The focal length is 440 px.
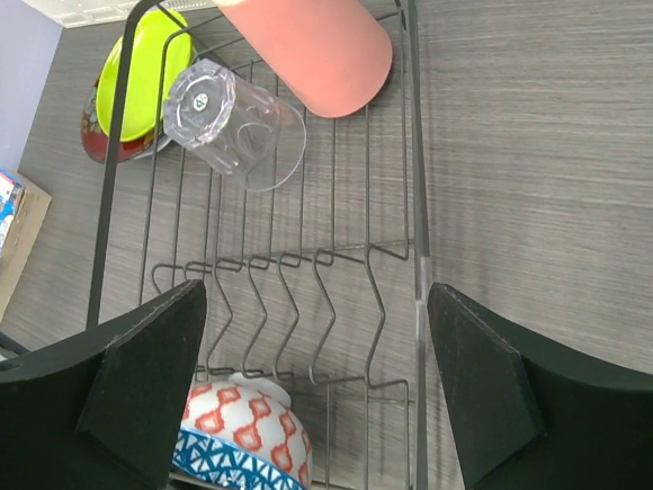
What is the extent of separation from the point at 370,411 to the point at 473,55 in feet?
0.914

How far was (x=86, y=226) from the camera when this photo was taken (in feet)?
1.765

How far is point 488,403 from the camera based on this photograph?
97 mm

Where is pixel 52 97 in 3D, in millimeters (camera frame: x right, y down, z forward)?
(-406, -218, 640)

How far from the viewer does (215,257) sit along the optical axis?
421mm

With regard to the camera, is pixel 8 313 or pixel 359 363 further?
pixel 8 313

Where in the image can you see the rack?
[417,196]

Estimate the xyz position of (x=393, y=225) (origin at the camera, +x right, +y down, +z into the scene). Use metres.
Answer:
(0.052, -0.015, 0.342)

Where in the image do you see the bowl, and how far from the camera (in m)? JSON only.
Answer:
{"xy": [248, 437], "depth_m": 0.245}

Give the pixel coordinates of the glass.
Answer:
(236, 123)

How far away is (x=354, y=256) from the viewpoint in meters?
0.354

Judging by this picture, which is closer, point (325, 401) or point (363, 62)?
point (363, 62)

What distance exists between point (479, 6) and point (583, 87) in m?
0.107

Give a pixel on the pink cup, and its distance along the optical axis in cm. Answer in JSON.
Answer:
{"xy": [304, 33], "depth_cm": 27.5}

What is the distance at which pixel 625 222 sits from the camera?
0.881ft

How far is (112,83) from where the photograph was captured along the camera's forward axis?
49.2 centimetres

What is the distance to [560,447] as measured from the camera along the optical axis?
0.224 feet

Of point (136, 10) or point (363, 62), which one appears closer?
point (363, 62)

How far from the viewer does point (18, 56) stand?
64.0 cm

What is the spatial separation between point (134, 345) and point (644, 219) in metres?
0.290

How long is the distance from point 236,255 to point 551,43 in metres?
0.305
